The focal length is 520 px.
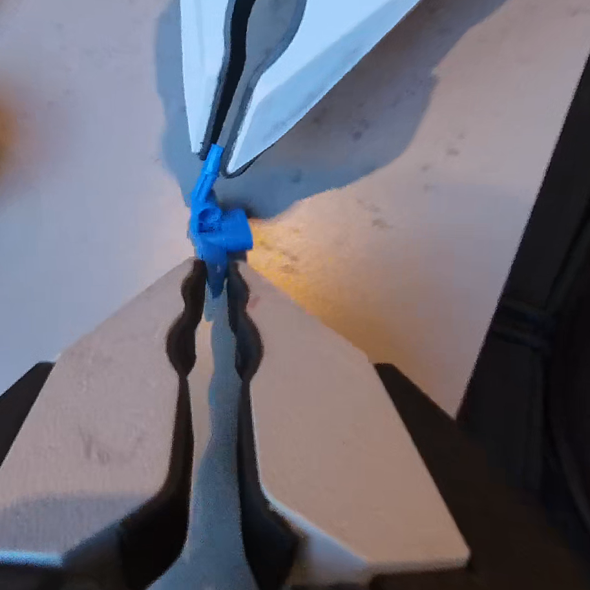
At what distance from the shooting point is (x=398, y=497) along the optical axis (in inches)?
2.89

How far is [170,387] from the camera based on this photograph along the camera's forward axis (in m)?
0.088

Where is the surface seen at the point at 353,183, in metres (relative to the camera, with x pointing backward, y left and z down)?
(-0.176, -0.017, -0.036)

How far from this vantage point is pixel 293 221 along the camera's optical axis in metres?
0.170

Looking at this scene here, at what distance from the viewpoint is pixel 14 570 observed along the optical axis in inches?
2.26

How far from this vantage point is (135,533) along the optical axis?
6.4 cm

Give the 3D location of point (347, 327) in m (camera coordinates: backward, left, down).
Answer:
(-0.167, -0.015, 0.011)

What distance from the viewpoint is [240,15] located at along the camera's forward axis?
13.0 cm

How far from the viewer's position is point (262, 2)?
183 mm

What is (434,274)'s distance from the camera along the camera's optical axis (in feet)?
0.576

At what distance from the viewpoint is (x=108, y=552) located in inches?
2.43

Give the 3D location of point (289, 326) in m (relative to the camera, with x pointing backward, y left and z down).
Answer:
(-0.105, 0.002, 0.007)
